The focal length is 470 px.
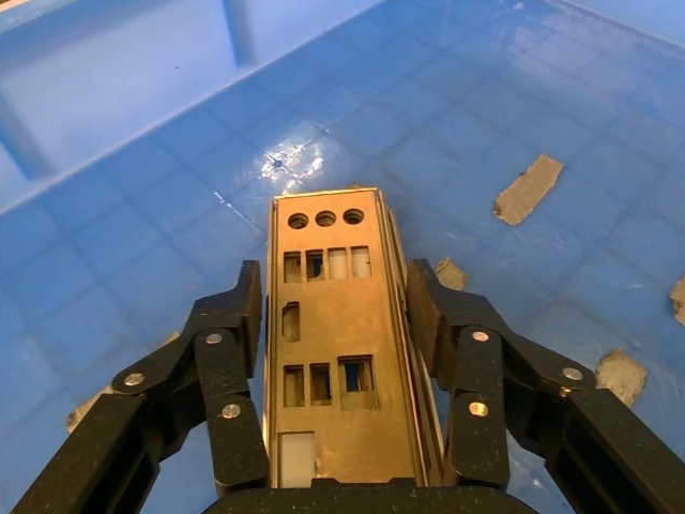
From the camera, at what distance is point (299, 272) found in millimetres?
169

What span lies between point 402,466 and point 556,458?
0.127ft

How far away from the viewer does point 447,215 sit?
202 millimetres

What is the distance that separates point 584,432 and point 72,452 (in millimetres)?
97

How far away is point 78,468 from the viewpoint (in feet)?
0.25

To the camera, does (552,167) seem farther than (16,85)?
Yes

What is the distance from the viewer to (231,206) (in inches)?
8.09

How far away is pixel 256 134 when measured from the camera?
0.23m

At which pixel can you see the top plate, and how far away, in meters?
(331, 343), 0.149 meters

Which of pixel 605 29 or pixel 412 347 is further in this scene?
pixel 605 29

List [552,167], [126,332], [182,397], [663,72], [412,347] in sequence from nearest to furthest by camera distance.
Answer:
1. [182,397]
2. [412,347]
3. [126,332]
4. [552,167]
5. [663,72]

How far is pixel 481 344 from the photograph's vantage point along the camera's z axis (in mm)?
115

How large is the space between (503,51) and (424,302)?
7.49 inches

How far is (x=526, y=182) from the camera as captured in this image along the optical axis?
21.3 centimetres

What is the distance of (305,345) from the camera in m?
0.15

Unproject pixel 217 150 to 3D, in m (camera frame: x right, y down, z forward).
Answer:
(-0.062, -0.052, 0.225)

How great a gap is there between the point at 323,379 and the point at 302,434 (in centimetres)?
1.9

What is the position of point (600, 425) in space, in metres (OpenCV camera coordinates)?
(0.048, 0.032, 0.091)
